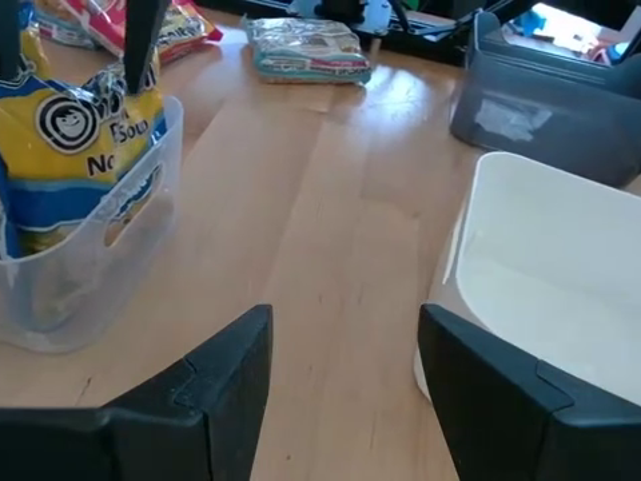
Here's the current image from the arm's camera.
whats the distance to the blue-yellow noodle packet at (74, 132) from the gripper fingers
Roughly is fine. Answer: 0.14 metres.
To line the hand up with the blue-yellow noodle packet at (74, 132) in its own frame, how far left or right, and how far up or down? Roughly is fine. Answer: Left by 0.11 metres, up by 0.04 metres.
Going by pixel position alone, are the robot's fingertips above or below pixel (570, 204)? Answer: Below.
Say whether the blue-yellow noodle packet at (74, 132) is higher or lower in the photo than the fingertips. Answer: Higher.
